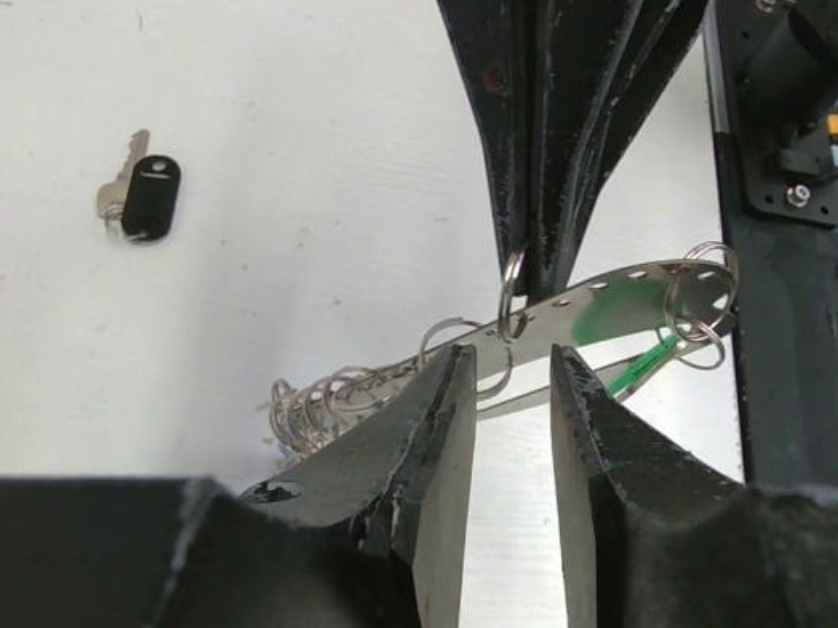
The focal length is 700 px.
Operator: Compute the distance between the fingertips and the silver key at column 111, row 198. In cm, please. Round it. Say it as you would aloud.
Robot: Twenty-seven centimetres
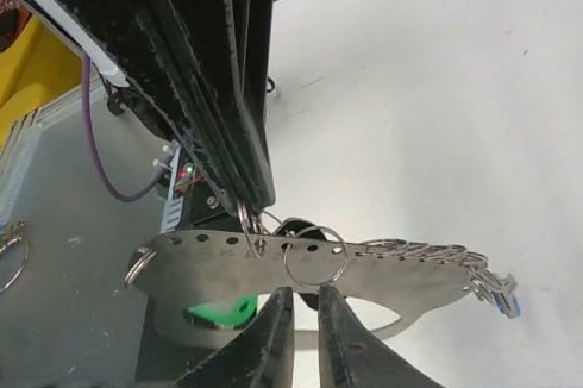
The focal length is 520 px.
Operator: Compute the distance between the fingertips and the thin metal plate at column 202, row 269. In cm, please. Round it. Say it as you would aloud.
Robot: Five centimetres
